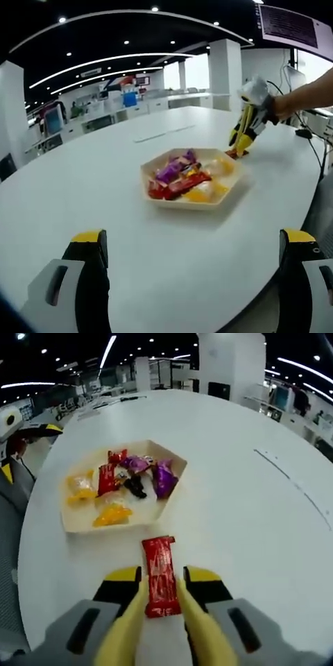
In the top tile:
foreground pick, the pale hexagonal tray near (196, 205) vs the spot at (254, 137) = the pale hexagonal tray near (196, 205)
the spot at (196, 226)/the spot at (194, 254) farther from lens = the spot at (196, 226)
the spot at (205, 77) camera range = 4689 mm
the spot at (179, 82) minus the spot at (126, 117) depth = 3255 mm
